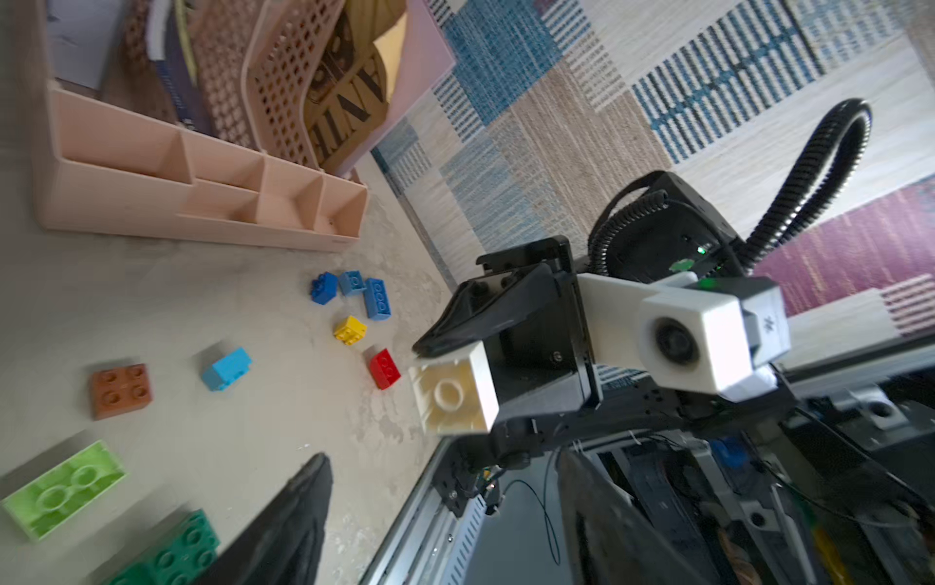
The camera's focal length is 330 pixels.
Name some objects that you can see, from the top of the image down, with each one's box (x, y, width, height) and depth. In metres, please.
patchwork rug: [373, 0, 562, 323], 0.649 m
blue toy brick: [338, 271, 28, 25], 0.501 m
blue toy brick: [310, 272, 28, 33], 0.444 m
blue toy brick: [364, 278, 28, 43], 0.520 m
yellow toy brick: [334, 316, 33, 30], 0.451 m
blue toy brick: [202, 348, 50, 43], 0.307 m
red toy brick: [370, 349, 30, 41], 0.472 m
brown toy brick: [91, 364, 61, 56], 0.251 m
green toy brick: [107, 510, 112, 75], 0.240 m

